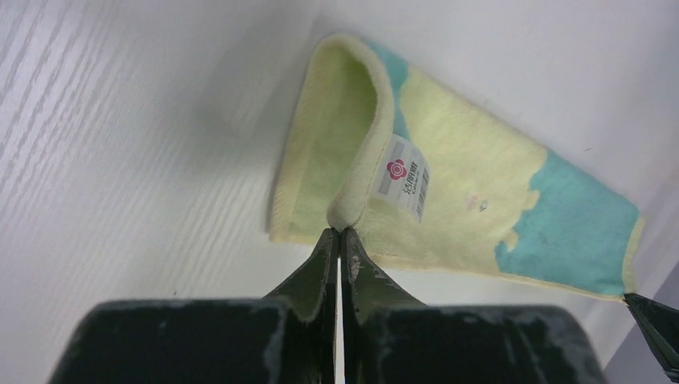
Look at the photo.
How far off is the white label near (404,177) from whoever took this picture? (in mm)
169
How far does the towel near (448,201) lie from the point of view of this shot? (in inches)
10
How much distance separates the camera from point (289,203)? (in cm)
20
